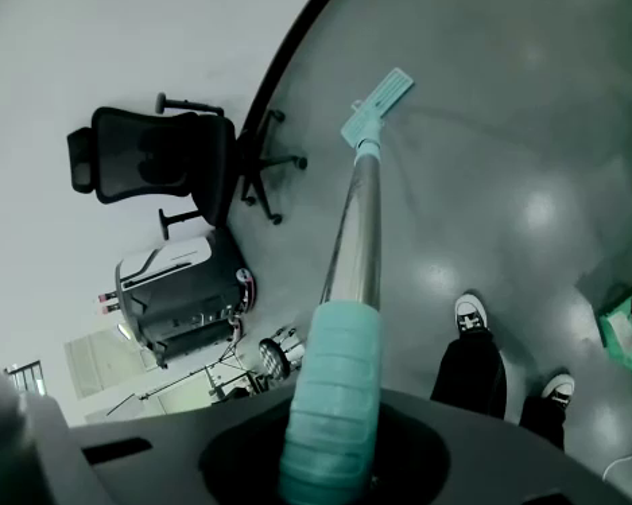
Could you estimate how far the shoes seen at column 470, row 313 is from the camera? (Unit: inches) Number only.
20.7

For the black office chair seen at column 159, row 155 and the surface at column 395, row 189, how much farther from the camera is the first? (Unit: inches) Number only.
8.6

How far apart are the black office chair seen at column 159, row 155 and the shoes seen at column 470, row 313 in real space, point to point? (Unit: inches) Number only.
62.9

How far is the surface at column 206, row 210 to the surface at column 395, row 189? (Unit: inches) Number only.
35.3

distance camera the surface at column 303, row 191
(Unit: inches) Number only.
43.4

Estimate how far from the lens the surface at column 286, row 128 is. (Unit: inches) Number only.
44.1

